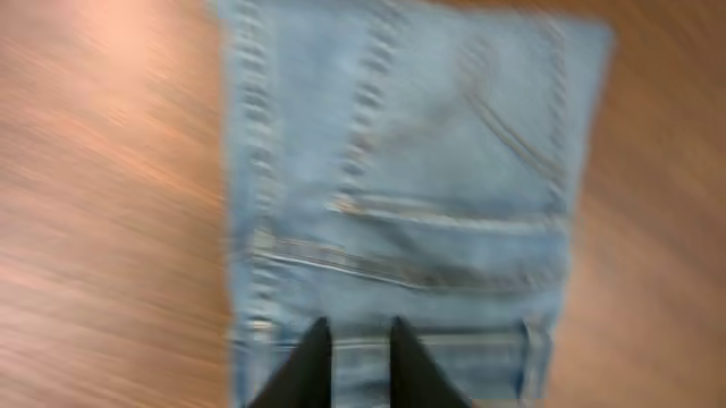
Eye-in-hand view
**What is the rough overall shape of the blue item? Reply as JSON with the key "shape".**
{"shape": "rectangle"}

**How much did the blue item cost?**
Can't tell from the photo

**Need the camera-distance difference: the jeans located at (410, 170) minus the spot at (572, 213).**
-43 mm

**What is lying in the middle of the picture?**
Folded denim, likely jeans

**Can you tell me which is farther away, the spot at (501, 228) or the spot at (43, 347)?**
the spot at (501, 228)

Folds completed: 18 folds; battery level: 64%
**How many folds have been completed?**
18 folds have been completed.

